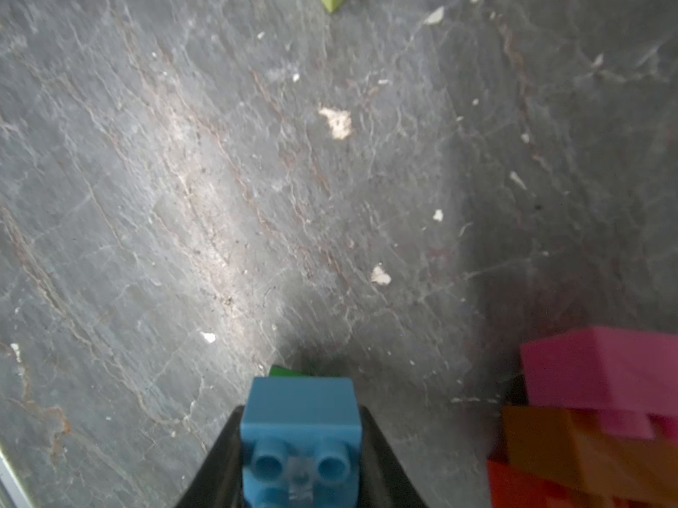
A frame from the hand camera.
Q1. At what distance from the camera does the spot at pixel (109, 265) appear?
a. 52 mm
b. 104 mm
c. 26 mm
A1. b.

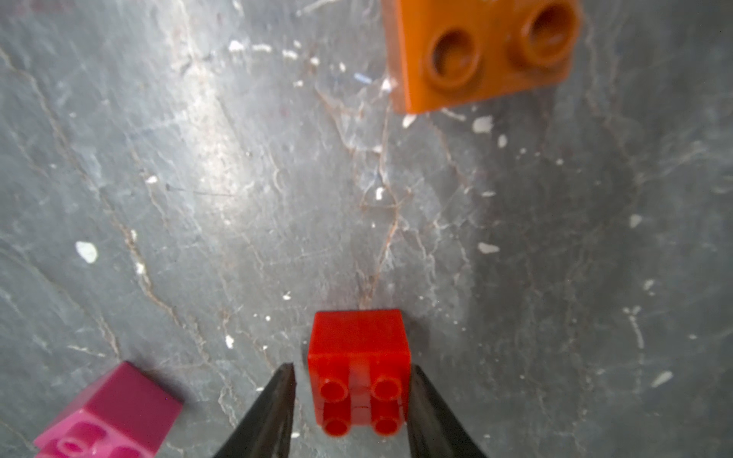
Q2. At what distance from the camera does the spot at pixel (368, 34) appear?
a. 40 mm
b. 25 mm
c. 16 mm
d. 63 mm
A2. d.

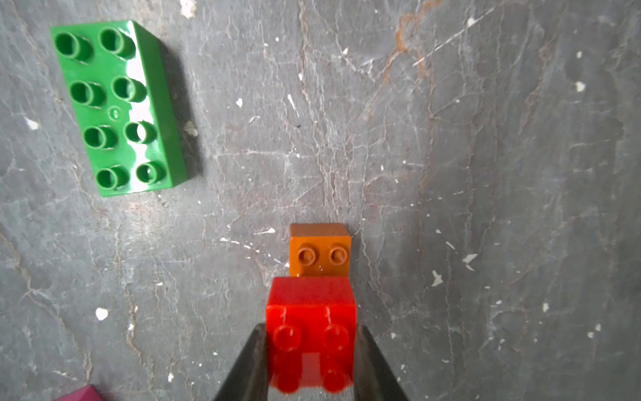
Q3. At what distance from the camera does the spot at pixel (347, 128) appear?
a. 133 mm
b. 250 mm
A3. a.

